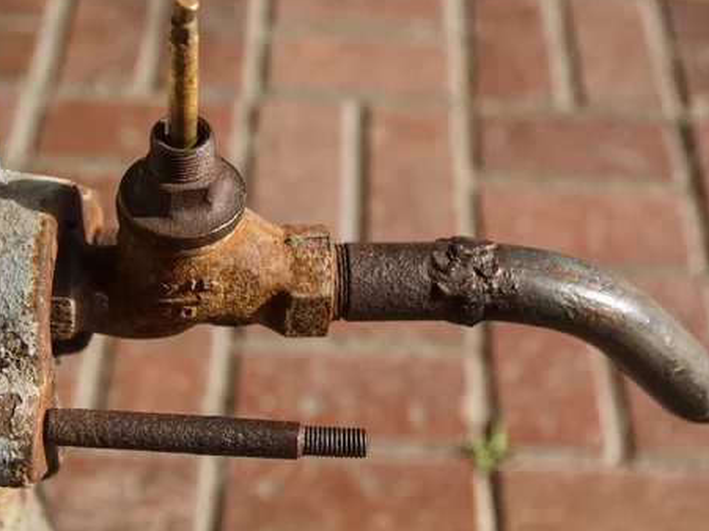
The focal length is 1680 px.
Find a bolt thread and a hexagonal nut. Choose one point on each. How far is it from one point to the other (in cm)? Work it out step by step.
Bolt thread: pixel (335, 442), depth: about 46.8 cm
Hexagonal nut: pixel (308, 281), depth: about 47.7 cm
Gap in the image plane: about 4.5 cm
Depth gap = 47.7 - 46.8 = 0.9 cm
Total distance = sqrt(gap in the image plane^2 + depth gap^2) = sqrt(4.5^2 + 0.9^2) = 4.6 cm
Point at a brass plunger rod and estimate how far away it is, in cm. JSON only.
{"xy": [183, 74], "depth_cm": 42.0}
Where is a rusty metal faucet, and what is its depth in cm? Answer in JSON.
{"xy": [330, 283], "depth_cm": 47.8}
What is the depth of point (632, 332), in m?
0.480
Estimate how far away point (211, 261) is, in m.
0.469
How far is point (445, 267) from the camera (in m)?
0.477
